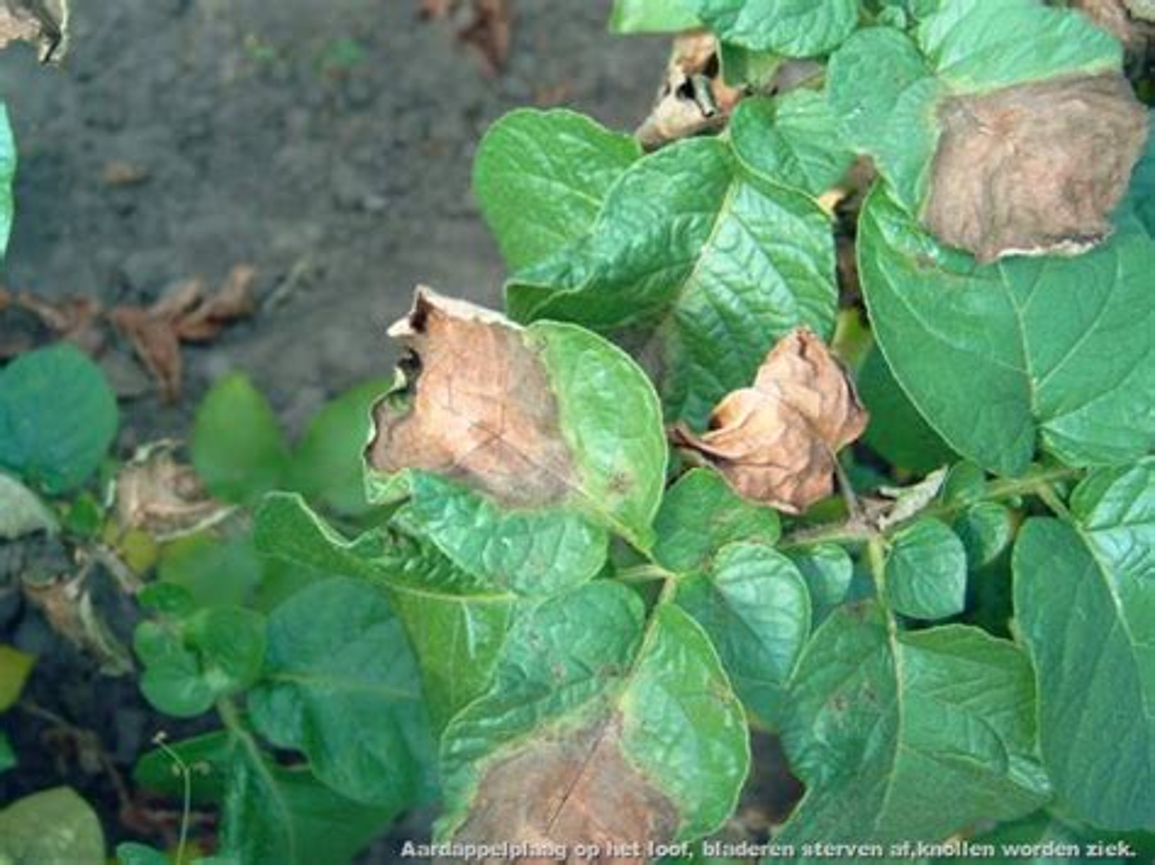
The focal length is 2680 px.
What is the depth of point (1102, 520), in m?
0.477
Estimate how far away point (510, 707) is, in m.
0.453
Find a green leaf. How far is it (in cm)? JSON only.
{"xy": [693, 271], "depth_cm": 49.5}
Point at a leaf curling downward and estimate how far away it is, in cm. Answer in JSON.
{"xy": [783, 427], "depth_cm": 46.0}
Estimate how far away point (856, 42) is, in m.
0.472
